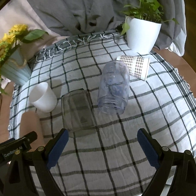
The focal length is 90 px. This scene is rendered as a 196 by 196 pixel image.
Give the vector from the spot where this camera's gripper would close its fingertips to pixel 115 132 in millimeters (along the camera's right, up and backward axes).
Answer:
(31, -33, -66)

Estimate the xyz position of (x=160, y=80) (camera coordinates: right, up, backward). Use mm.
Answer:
(200, 59, -245)

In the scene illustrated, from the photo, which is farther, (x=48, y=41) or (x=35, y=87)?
(x=48, y=41)

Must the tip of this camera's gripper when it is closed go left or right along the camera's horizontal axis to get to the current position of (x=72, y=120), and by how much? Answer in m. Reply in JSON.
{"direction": "left", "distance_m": 0.071}

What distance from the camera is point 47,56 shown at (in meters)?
0.390

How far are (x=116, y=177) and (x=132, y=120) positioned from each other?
0.138m

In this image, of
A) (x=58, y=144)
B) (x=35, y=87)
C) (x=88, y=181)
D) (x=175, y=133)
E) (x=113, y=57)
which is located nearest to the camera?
(x=58, y=144)

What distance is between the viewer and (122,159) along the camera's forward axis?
160 mm

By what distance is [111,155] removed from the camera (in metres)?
0.168

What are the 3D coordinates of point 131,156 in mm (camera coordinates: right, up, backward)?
(70, -125, -160)

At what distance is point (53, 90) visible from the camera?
0.277 m

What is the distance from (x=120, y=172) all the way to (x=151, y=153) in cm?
13.5

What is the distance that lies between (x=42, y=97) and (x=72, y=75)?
138mm

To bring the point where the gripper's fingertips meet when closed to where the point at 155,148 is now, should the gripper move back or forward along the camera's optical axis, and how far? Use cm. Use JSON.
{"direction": "back", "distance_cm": 6.5}

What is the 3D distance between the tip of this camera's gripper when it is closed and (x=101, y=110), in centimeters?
8.0

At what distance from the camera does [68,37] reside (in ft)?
1.226

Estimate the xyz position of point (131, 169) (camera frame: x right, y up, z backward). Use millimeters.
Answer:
(71, -152, -144)

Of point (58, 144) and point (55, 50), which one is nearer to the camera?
point (58, 144)

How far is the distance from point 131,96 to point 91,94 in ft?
0.348

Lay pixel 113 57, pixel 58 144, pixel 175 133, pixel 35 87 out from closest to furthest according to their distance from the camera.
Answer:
pixel 58 144 → pixel 175 133 → pixel 35 87 → pixel 113 57

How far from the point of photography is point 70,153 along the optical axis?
18.0 centimetres

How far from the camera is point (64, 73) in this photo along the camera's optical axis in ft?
1.016

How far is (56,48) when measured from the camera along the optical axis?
1.254ft

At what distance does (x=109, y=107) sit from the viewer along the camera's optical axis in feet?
0.607

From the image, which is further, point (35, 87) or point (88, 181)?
point (35, 87)

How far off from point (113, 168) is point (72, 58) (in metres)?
0.391

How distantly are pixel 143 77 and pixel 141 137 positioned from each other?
0.603 feet
